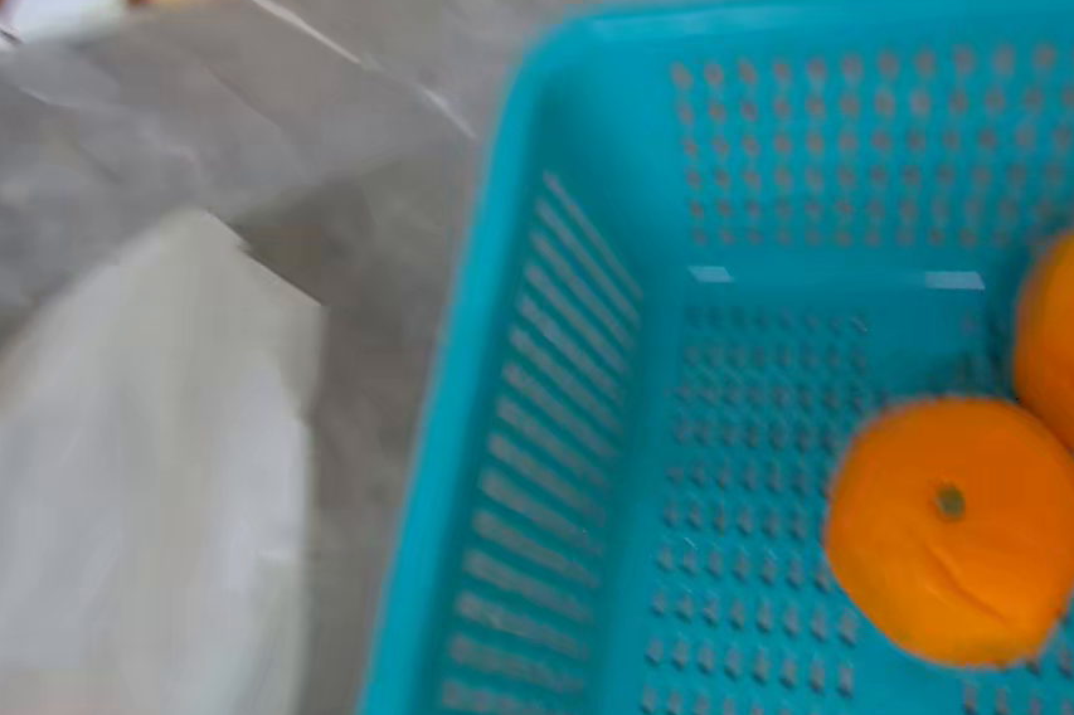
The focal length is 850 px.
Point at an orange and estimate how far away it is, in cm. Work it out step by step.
Pixel: (970, 515)
Edge pixels: (890, 639), (1025, 412)
Size in the image = √((1025 - 890)² + (639 - 412)²) = 264 px
True size ≈ 7.2 cm
Distance from the camera = focal length × true size / size in the image = 850 × 7.2 / 264 = 23.2 cm
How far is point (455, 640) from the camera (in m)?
0.222
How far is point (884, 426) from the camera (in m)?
0.255
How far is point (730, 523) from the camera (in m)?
0.299
